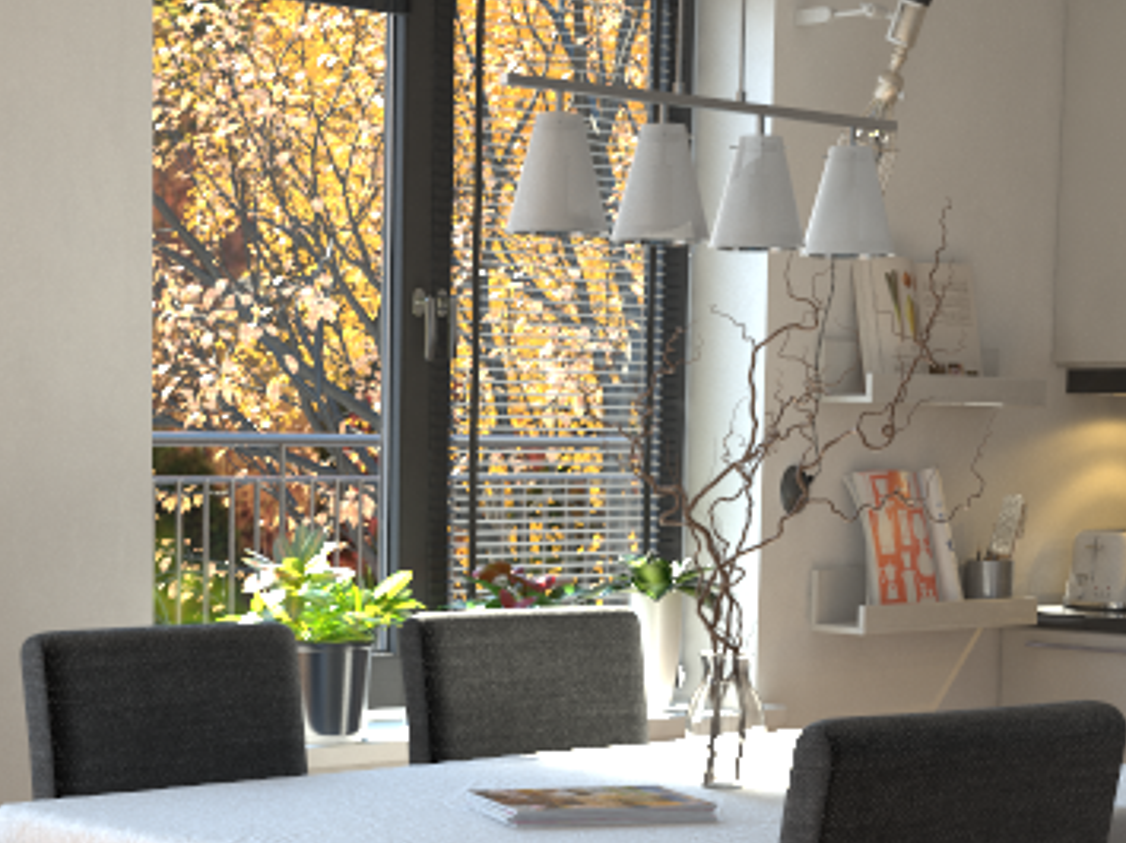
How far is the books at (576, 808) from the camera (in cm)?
359.5
